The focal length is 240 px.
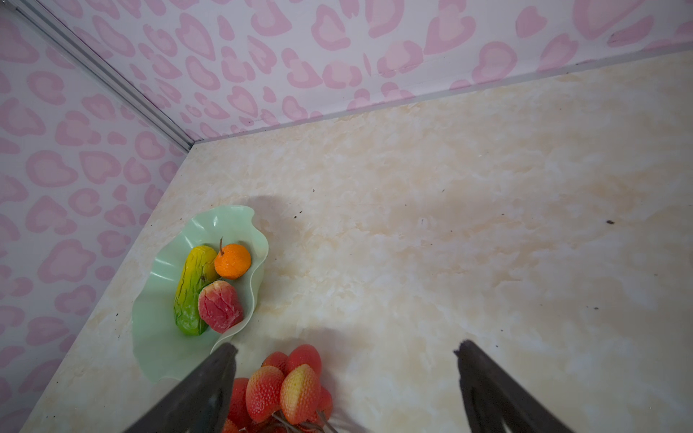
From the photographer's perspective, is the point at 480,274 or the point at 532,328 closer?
the point at 532,328

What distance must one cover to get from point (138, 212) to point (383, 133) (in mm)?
672

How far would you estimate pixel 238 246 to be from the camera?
0.373 m

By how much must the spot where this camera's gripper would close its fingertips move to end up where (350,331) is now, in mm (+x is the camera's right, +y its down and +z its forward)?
(9, 74, 186)

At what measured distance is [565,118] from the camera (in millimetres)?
297

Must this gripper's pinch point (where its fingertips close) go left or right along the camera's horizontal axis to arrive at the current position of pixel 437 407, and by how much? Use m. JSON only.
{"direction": "right", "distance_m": 0.085}

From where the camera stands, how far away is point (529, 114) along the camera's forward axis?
1.047 ft

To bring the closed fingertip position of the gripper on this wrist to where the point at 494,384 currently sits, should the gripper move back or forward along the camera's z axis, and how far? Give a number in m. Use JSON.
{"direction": "back", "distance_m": 0.024}

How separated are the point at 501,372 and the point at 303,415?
0.185 meters

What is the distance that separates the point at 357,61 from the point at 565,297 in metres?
0.417

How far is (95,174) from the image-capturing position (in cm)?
57.3

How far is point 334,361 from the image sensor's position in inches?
10.74

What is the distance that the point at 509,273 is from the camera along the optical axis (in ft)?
0.807

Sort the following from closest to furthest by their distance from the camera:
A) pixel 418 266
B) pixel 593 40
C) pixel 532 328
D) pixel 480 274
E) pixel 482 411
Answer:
1. pixel 482 411
2. pixel 532 328
3. pixel 480 274
4. pixel 418 266
5. pixel 593 40

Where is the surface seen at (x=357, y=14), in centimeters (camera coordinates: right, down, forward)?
(2.0, -28.1, 36.1)

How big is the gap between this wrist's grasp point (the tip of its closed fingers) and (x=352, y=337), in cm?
19.9

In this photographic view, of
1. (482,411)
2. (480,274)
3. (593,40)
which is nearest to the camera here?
(482,411)

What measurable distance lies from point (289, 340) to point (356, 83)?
0.417 m

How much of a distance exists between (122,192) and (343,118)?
59.5cm

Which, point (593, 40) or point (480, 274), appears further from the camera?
point (593, 40)

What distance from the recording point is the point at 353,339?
27.6 cm

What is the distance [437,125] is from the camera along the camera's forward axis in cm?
37.2

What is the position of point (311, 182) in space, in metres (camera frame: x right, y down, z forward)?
(-0.056, -0.056, 0.424)

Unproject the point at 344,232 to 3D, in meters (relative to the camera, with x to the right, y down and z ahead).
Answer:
(0.001, 0.022, 0.348)

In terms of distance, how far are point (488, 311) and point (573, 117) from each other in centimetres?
24.8

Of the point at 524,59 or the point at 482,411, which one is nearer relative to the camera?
the point at 482,411

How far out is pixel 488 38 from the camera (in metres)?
0.346
